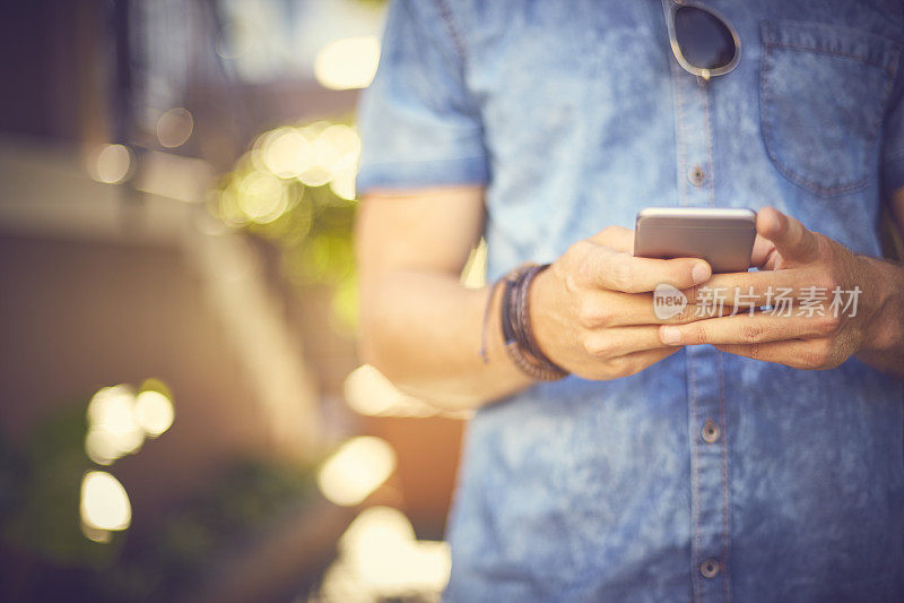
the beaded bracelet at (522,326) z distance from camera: 45.3 cm
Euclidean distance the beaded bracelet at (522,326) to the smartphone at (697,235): 13.1 cm
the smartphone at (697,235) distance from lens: 36.1 cm
